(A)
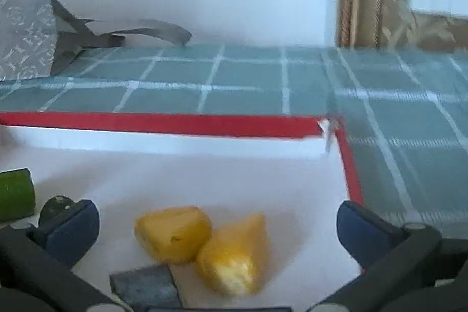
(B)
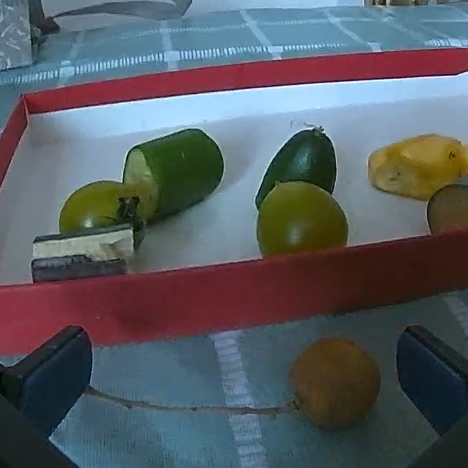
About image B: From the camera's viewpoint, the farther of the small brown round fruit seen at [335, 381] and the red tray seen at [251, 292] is the red tray.
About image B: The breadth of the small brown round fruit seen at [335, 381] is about 2.6cm.
